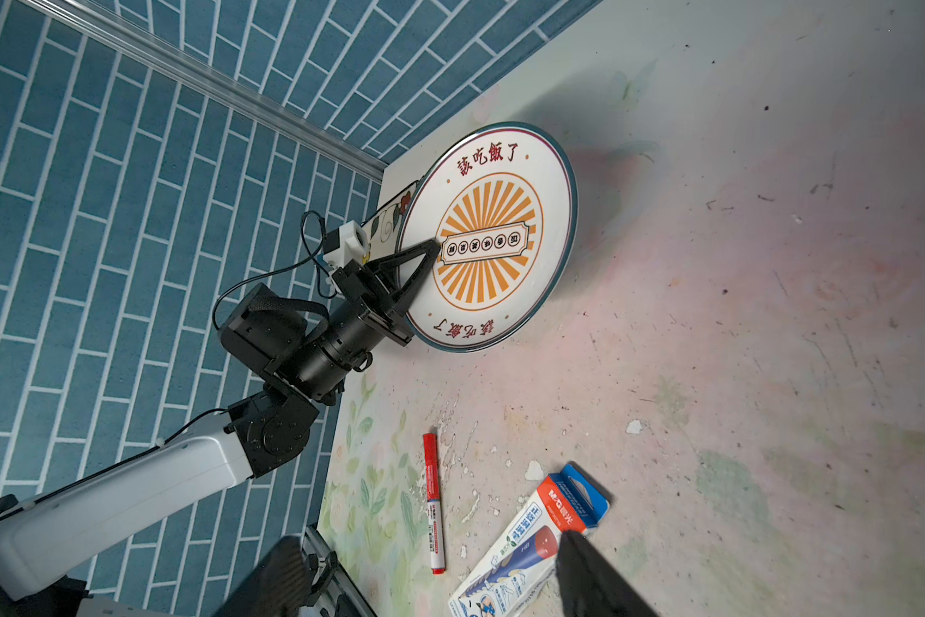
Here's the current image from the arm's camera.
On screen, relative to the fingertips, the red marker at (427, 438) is higher.
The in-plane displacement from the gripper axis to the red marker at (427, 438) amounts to 1.0 centimeters right and 22.6 centimeters down.
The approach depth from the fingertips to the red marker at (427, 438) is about 30.4 centimeters.
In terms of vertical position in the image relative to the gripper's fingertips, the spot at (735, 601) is further down.
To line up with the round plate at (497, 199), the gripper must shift right.
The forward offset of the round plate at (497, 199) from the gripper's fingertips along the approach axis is 29.5 centimeters.
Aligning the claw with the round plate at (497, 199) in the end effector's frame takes 7.2 centimeters right and 4.4 centimeters up.
